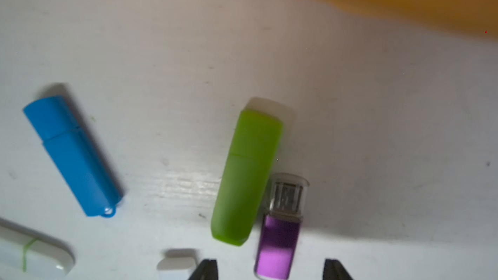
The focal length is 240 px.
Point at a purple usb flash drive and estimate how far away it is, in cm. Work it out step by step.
Pixel: (288, 187)
Endpoints: (262, 225), (299, 232)
Span in the image = sqrt((299 - 262)^2 + (232 - 225)^2) = 38 px
Real span ≈ 1.6 cm
Distance = focal length * real span / span in the image = 240 * 1.6 / 38 = 10.1 cm
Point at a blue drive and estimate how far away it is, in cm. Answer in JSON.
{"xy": [68, 145], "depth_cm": 9.9}
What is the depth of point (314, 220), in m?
0.111
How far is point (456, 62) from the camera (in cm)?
8.7
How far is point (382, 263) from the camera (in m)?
0.114
